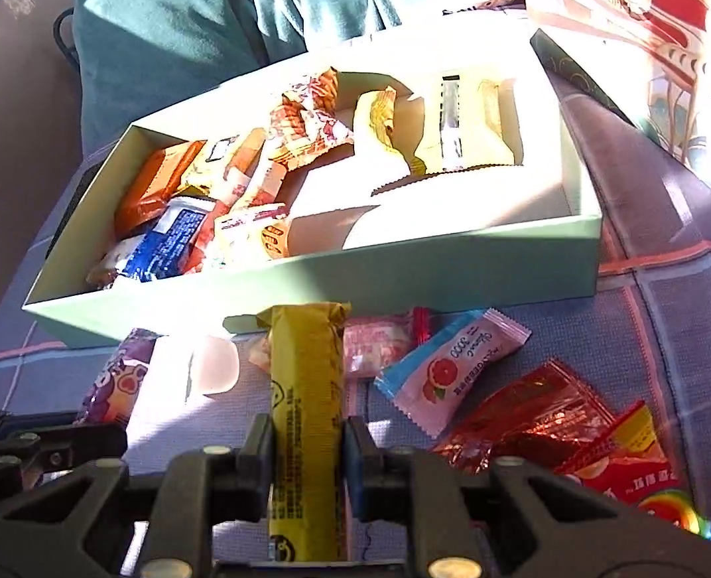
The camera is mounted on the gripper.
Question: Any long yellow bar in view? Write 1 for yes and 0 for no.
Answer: 1

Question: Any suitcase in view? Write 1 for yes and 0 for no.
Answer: 0

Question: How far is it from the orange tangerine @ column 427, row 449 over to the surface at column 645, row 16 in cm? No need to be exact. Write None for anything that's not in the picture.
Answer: None

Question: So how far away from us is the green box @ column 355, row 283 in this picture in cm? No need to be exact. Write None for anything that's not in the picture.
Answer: 25

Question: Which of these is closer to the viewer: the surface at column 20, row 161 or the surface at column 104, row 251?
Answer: surface at column 104, row 251

